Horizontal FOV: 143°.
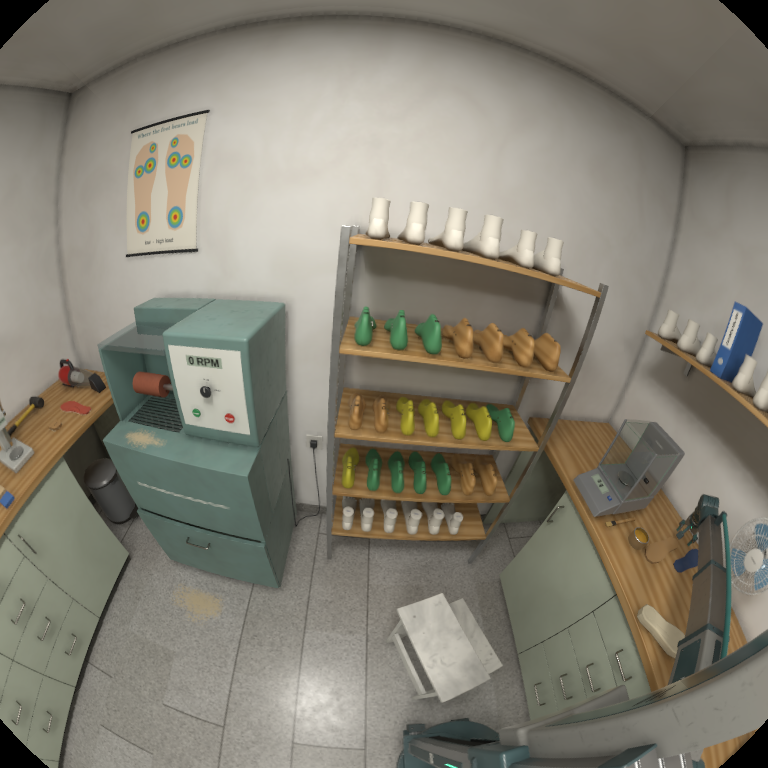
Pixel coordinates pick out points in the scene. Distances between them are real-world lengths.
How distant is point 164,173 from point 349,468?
4.867 ft

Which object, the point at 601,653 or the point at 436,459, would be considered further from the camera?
the point at 436,459

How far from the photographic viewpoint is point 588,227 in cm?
96.8

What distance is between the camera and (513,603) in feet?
3.912

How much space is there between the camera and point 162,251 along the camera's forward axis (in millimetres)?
989

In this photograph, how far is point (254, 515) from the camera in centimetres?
96.2

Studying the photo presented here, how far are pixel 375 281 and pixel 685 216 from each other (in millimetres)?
1608

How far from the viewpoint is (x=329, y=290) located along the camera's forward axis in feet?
3.696

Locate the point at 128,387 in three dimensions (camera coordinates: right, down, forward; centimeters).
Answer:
(-105.1, 1.4, 95.8)

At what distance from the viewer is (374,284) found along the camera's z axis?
1118 mm

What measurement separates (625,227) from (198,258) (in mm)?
1852

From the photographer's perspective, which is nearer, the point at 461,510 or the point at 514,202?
the point at 514,202

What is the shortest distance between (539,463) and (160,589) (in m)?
2.237

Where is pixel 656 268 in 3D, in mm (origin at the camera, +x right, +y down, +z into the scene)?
(1350, -572, 1019)

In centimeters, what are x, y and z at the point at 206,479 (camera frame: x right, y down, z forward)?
(-59.3, 31.9, 87.5)

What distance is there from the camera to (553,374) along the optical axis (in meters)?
0.951

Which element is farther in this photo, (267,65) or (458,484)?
(458,484)

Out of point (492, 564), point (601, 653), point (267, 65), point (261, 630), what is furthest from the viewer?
point (492, 564)

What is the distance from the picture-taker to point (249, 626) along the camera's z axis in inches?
41.88

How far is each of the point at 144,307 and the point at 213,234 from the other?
0.406 m

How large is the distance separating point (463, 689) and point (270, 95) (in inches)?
85.31

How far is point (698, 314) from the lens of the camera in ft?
2.764

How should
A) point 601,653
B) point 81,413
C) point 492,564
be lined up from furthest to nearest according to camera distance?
point 492,564, point 81,413, point 601,653
